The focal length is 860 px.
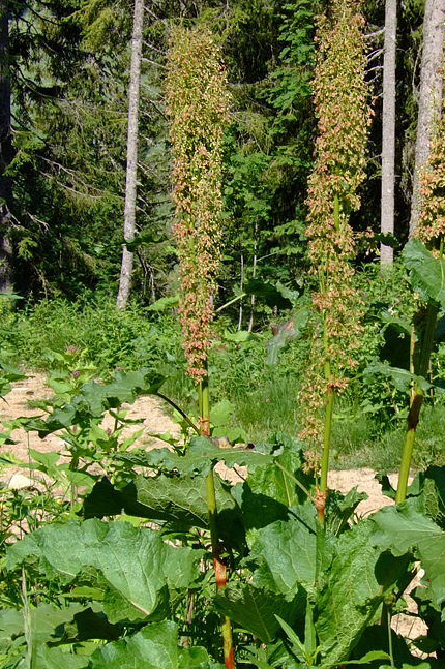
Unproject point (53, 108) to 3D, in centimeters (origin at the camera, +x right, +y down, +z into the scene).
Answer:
(-375, -503, 2005)

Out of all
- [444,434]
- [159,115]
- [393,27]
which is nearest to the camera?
[444,434]

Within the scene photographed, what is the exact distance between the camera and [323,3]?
1695 centimetres

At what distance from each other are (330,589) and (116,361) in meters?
8.82

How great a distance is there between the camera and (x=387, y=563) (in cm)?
201

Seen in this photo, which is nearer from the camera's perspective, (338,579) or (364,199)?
(338,579)

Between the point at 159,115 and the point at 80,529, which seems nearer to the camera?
the point at 80,529

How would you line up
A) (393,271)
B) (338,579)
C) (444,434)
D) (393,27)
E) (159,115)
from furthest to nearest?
1. (159,115)
2. (393,27)
3. (393,271)
4. (444,434)
5. (338,579)

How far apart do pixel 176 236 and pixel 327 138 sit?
46 cm

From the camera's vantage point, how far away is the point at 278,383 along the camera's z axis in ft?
28.3

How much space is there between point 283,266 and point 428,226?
1340 centimetres

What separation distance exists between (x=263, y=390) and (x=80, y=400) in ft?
20.9

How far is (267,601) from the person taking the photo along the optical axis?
1.99m

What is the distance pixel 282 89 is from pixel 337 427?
11.4m

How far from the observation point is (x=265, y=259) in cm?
1684

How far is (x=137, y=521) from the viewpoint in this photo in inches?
129

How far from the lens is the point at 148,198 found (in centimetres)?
2190

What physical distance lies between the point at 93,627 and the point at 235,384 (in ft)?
22.2

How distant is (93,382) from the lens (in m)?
2.52

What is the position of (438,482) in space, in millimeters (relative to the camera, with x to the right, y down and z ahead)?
(566, 388, 2207)

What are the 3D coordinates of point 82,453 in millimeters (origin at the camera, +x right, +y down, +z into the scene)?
(-551, 471, 3417)

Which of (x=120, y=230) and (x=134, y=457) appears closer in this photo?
(x=134, y=457)

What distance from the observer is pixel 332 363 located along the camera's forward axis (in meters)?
2.17
